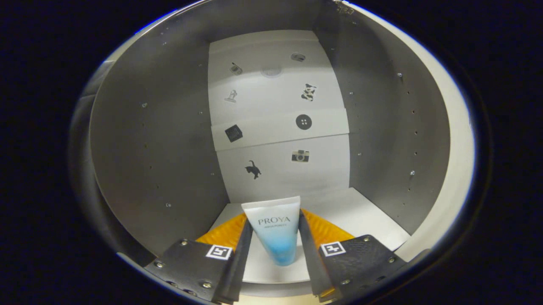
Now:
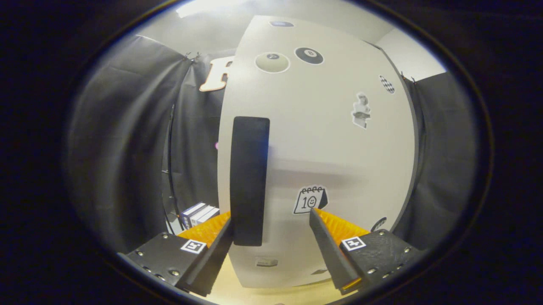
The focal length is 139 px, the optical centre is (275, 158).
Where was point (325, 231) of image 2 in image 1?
on the gripper
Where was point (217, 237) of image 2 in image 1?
on the gripper
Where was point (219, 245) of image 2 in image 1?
on the gripper
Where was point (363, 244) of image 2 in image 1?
on the gripper
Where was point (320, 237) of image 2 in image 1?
on the gripper
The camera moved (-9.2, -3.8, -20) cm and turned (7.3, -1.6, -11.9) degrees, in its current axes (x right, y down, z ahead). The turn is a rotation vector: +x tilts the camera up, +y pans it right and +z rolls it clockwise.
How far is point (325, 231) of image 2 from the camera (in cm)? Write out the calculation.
In image 1: it moves with the camera, so can't triangulate
Depth by eye ≈ 9.5 cm
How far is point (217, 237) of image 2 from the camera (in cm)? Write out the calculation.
In image 1: it moves with the camera, so can't triangulate
Depth by eye ≈ 8.4 cm
